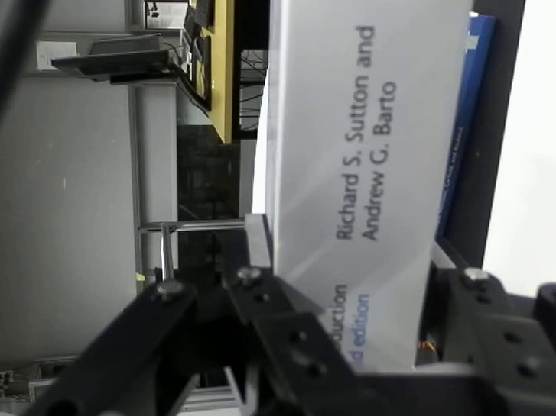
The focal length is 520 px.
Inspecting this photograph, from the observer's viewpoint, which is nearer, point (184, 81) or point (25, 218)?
point (184, 81)

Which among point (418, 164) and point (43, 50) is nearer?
point (418, 164)

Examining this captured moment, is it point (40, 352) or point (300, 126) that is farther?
point (40, 352)

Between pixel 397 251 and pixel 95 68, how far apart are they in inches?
67.61

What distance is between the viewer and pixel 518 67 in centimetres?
33.2

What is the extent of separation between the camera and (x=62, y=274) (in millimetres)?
4473

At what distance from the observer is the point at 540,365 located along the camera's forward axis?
0.310 ft

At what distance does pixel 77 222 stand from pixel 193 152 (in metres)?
1.18

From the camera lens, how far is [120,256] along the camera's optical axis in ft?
14.96

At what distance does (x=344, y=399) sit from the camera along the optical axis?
0.08 metres

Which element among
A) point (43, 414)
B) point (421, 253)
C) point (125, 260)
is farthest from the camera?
point (125, 260)

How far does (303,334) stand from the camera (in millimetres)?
97

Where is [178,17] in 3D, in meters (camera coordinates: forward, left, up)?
(2.824, 0.554, 1.060)

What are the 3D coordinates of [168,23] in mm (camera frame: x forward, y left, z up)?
(2868, 619, 1048)

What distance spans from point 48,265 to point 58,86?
5.085 ft

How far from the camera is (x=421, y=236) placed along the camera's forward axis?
0.13 meters

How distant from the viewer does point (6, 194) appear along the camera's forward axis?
13.636 ft

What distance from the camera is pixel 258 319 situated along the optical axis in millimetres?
101

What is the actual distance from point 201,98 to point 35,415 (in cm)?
201.8

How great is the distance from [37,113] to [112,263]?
1.45m

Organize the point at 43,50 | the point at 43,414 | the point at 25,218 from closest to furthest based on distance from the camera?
the point at 43,414 → the point at 43,50 → the point at 25,218

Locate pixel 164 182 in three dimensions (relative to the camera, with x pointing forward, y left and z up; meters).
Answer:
(4.544, 1.005, 0.223)
